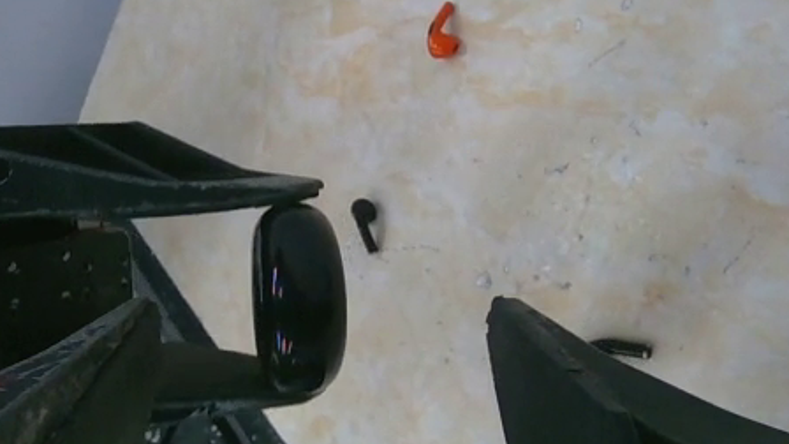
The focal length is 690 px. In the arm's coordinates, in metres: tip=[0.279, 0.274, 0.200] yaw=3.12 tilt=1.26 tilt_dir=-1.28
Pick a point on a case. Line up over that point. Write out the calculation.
Case: at (302, 298)
Going straight down, the gripper lands at: (653, 351)
Gap right in the picture ~ -0.010 m
Gap up in the picture ~ 0.004 m
Picture right, in the arm's axes = (cos(yaw), sin(yaw)) = (cos(3.12), sin(3.12)) = (-1.000, 0.022)
Picture up, in the arm's axes = (-sin(yaw), cos(yaw)) = (-0.022, -1.000)
Move = gap right * picture right + gap up * picture up = -0.010 * (-1.000, 0.022) + 0.004 * (-0.022, -1.000) = (0.010, -0.004) m
New position = tip + move = (0.279, 0.274) + (0.010, -0.004) = (0.289, 0.270) m
Distance to move = sqrt(0.010**2 + (-0.004)**2) = 0.011 m
Lined up already (within 0.02 m)? 0.011 < 0.02, so yes
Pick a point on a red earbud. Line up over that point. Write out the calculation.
Red earbud: at (437, 36)
Going straight down, the gripper lands at: (653, 351)
Gap right in the picture ~ -0.089 m
Gap up in the picture ~ 0.170 m
Picture right, in the arm's axes = (cos(yaw), sin(yaw)) = (cos(3.12), sin(3.12)) = (-1.000, 0.022)
Picture up, in the arm's axes = (-sin(yaw), cos(yaw)) = (-0.022, -1.000)
Move = gap right * picture right + gap up * picture up = -0.089 * (-1.000, 0.022) + 0.170 * (-0.022, -1.000) = (0.085, -0.172) m
New position = tip + move = (0.279, 0.274) + (0.085, -0.172) = (0.364, 0.102) m
Distance to move = sqrt(0.085**2 + (-0.172)**2) = 0.192 m
Lined up already (within 0.02 m)? 0.192 >= 0.02, so no
